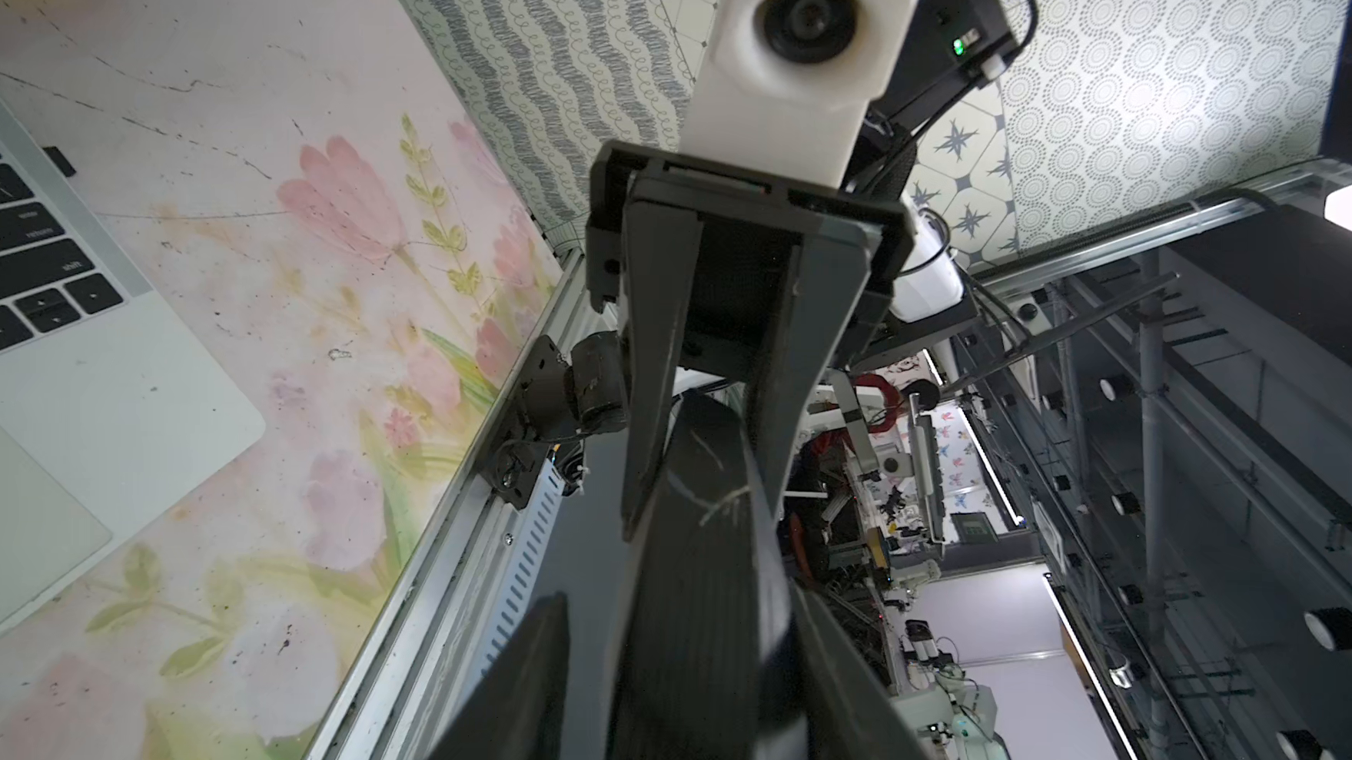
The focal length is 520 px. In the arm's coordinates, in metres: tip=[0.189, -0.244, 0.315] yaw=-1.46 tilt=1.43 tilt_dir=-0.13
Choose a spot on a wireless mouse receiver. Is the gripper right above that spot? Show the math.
Wireless mouse receiver: at (60, 159)
Going straight down, the gripper lands at: (675, 624)
Gap right in the image ≈ -0.142 m
Gap up in the image ≈ 0.218 m
Image right, in the arm's axes = (cos(yaw), sin(yaw)) = (cos(-1.46), sin(-1.46)) = (0.111, -0.994)
Image up, in the arm's axes = (-sin(yaw), cos(yaw)) = (0.994, 0.111)
Move = gap right × image right + gap up × image up = -0.142 × (0.111, -0.994) + 0.218 × (0.994, 0.111) = (0.201, 0.165) m
New position = tip + move = (0.189, -0.244) + (0.201, 0.165) = (0.390, -0.079) m
Length of the move = √(0.201² + 0.165²) = 0.260 m
Lined up (within 0.02 m)? 0.260 ≥ 0.02, so no
